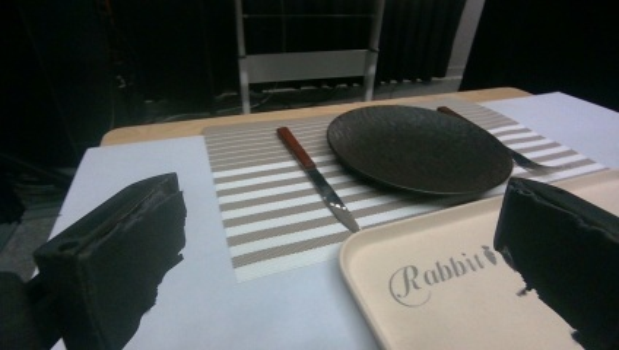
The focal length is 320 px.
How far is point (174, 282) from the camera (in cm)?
22.8
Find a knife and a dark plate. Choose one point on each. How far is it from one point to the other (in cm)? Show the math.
Knife: pixel (336, 206), depth ≈ 30.2 cm
Dark plate: pixel (415, 149), depth ≈ 38.6 cm
Gap in the image plane ≈ 12.0 cm
Depth gap = 38.6 − 30.2 = 8.4 cm
Distance = √(gap in the image plane² + depth gap²) = √(12.0² + 8.4²) = 14.6 cm
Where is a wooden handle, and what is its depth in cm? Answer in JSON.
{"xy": [289, 140], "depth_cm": 39.1}
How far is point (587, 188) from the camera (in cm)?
34.0
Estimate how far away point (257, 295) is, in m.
0.22
